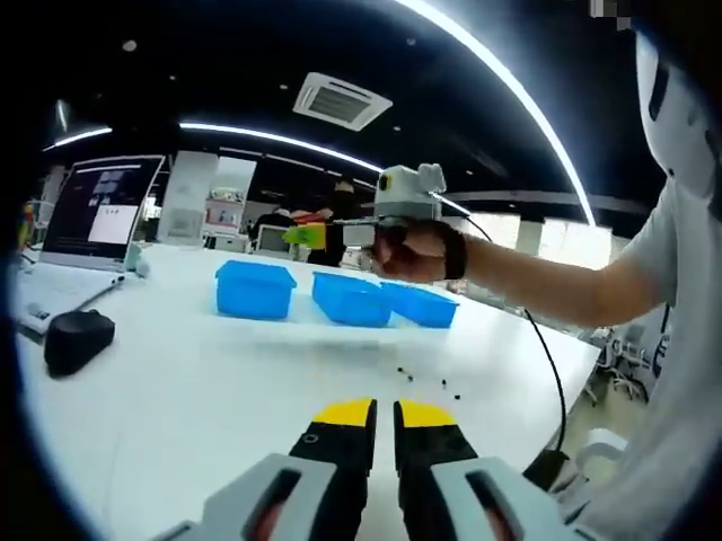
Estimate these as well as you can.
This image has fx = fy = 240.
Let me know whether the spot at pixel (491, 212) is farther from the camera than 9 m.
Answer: Nope.
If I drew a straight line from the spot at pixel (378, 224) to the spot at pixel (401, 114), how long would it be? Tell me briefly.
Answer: Somewhere around 2.87 m.
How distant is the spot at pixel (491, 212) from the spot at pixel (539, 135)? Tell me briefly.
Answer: approx 2.82 m
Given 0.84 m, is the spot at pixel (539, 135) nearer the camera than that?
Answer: Nope.
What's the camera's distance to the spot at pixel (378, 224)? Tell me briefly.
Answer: Maybe 0.25 m.
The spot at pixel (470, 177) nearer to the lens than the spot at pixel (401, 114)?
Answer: Nope.
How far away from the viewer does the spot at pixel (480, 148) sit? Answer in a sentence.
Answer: I'd say 2.56 m.
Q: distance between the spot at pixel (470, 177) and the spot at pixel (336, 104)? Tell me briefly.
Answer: About 2.61 m.
